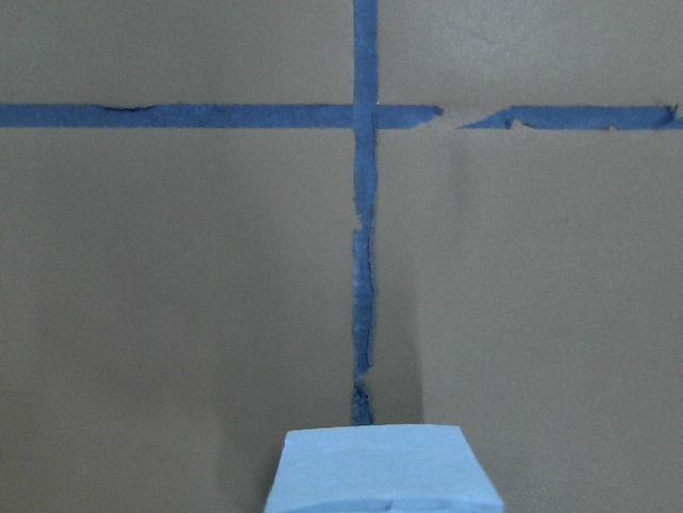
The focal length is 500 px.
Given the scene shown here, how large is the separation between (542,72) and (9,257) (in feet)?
0.765

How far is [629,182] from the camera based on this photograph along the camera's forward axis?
204 mm

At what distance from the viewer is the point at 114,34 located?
20.7 centimetres

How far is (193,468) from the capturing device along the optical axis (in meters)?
0.200

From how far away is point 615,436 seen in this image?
0.656ft

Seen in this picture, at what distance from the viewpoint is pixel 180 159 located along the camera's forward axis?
205 millimetres

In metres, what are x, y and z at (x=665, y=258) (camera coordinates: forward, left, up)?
(0.203, -0.132, 0.001)

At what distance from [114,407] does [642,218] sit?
229 millimetres

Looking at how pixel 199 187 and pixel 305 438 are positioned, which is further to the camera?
pixel 199 187

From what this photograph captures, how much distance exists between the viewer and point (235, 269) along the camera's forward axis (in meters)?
0.203

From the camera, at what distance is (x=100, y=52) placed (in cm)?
20.7

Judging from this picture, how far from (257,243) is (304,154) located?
1.63 inches

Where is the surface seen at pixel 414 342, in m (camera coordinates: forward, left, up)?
(0.202, -0.030, -0.034)

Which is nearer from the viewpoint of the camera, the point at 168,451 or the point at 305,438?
the point at 305,438

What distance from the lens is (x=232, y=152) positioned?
0.673ft

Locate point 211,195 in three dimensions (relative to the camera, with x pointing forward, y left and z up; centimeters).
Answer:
(20.4, 5.4, 2.6)

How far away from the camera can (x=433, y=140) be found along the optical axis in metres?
0.205

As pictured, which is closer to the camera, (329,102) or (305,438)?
(305,438)

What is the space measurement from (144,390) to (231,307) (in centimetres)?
4.8

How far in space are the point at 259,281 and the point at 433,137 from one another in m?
0.093
